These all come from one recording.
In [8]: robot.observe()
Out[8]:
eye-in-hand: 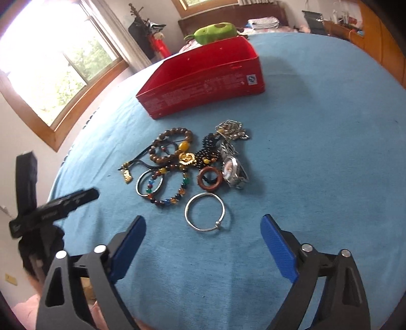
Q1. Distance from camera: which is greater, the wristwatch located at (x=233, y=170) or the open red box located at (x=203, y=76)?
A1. the open red box

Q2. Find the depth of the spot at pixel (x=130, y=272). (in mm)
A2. approx. 162 mm

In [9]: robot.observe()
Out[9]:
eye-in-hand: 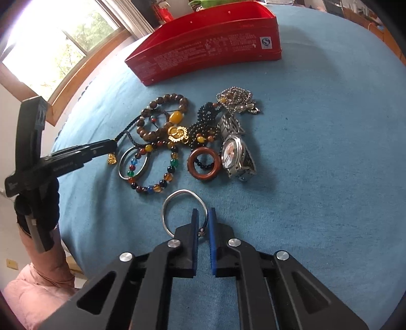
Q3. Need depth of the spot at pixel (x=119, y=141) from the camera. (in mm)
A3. approx. 213 mm

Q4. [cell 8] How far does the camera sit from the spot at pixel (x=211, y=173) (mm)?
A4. approx. 195 mm

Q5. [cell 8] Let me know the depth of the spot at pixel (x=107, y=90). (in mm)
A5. approx. 1379 mm

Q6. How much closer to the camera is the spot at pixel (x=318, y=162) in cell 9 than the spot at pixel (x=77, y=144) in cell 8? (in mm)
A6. 440 mm

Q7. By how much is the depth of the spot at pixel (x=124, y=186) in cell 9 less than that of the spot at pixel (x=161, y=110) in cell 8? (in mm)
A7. 121 mm

